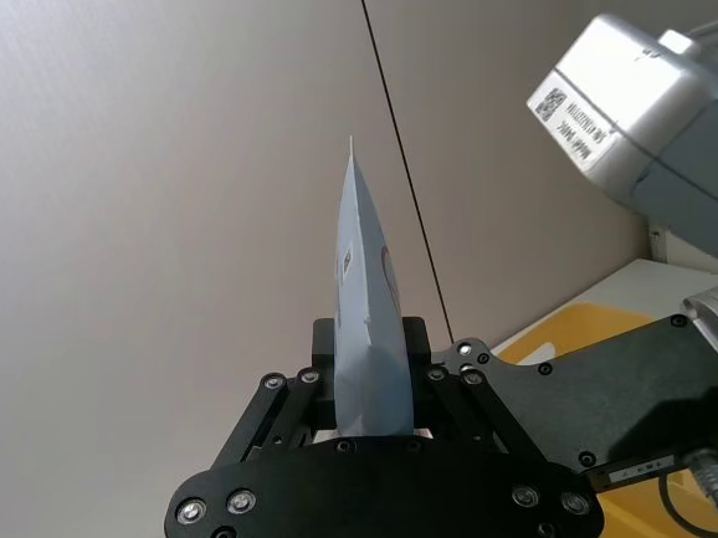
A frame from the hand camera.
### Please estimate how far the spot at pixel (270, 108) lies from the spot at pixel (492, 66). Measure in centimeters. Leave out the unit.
30.8

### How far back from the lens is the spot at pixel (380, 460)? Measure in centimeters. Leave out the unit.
10.9

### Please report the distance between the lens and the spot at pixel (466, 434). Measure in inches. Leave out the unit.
4.9

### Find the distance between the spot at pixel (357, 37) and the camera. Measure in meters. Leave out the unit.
0.545

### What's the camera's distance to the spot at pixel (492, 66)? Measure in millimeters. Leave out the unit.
638

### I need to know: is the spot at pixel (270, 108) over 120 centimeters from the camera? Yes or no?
no

